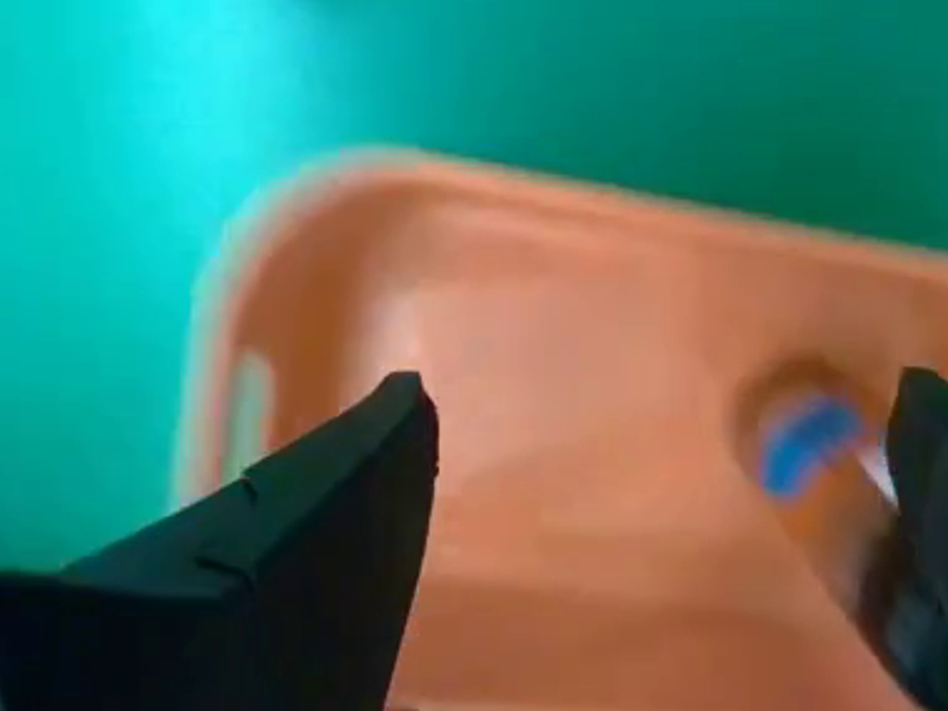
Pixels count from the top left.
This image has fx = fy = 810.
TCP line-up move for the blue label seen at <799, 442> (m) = right: 0.051, down: 0.070
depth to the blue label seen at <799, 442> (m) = 0.233
